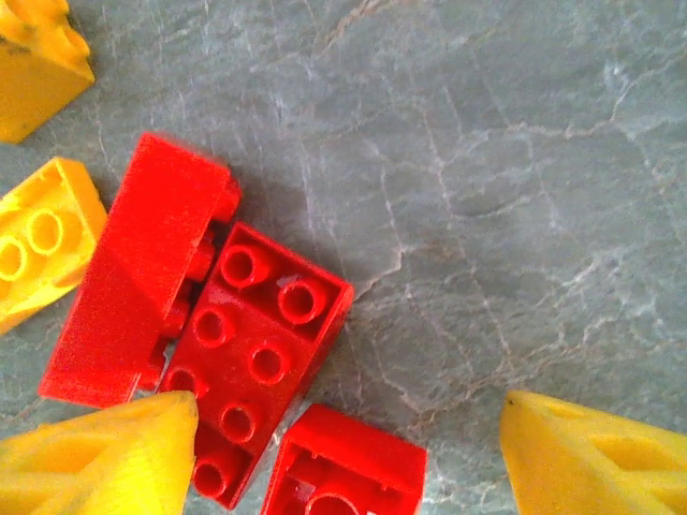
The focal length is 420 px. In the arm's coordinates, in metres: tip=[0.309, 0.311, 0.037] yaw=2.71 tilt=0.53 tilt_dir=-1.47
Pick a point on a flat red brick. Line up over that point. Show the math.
Flat red brick: pixel (251, 359)
Spot straight below the gripper: (369, 386)
Gap right in the image ≈ -0.022 m
Gap up in the image ≈ 0.011 m
Image right, in the arm's axes = (cos(yaw), sin(yaw)) = (cos(2.71), sin(2.71)) = (-0.908, 0.418)
Image up, in the arm's axes = (-sin(yaw), cos(yaw)) = (-0.418, -0.908)
Move = gap right · image right + gap up · image up = -0.022 · (-0.908, 0.418) + 0.011 · (-0.418, -0.908) = (0.015, -0.019) m
Goal = tip + move = (0.309, 0.311) + (0.015, -0.019) = (0.324, 0.292) m
Distance to move = √(0.015² + (-0.019)²) = 0.024 m
Already lined up (within 0.02 m)? 0.024 ≥ 0.02, so no
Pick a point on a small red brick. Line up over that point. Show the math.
Small red brick: pixel (344, 468)
Spot straight below the gripper: (369, 386)
Gap right in the image ≈ -0.002 m
Gap up in the image ≈ -0.013 m
Image right, in the arm's axes = (cos(yaw), sin(yaw)) = (cos(2.71), sin(2.71)) = (-0.908, 0.418)
Image up, in the arm's axes = (-sin(yaw), cos(yaw)) = (-0.418, -0.908)
Move = gap right · image right + gap up · image up = -0.002 · (-0.908, 0.418) + (-0.013) · (-0.418, -0.908) = (0.007, 0.011) m
Goal = tip + move = (0.309, 0.311) + (0.007, 0.011) = (0.316, 0.322) m
Distance to move = √(0.007² + 0.011²) = 0.013 m
Already lined up (within 0.02 m)? 0.013 < 0.02, so yes
